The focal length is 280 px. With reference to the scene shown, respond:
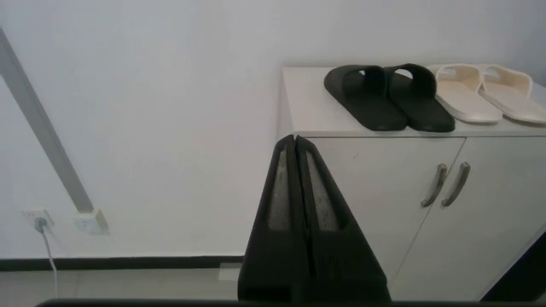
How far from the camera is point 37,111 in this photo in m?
0.540

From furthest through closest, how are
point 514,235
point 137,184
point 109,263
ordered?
point 109,263 > point 137,184 > point 514,235

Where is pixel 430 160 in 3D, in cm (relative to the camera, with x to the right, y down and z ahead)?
(20.2, 0.5, 35.4)

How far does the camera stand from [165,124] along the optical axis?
57.1 cm

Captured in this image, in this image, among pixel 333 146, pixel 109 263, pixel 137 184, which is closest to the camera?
pixel 333 146

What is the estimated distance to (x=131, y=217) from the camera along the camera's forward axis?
0.724 m

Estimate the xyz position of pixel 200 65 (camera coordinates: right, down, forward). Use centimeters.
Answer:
(-13.2, -16.7, 50.8)

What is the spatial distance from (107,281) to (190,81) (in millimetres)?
679

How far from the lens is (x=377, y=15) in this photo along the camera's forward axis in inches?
18.83

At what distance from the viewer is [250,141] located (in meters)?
0.606

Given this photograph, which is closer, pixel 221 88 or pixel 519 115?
pixel 519 115

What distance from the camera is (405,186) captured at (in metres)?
0.379

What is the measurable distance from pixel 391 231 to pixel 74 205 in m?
0.704

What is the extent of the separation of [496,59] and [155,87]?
661 millimetres

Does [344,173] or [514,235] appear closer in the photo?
[344,173]

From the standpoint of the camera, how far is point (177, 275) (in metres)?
0.838

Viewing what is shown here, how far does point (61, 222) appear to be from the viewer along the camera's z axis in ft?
2.380

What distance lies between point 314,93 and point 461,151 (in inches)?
8.10

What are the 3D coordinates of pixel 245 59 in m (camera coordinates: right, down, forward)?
(-0.050, -0.177, 0.506)

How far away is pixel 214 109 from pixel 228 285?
54.4 cm

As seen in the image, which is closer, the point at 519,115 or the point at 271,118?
the point at 519,115

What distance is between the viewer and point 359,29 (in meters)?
0.489

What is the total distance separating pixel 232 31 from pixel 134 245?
65.1 cm
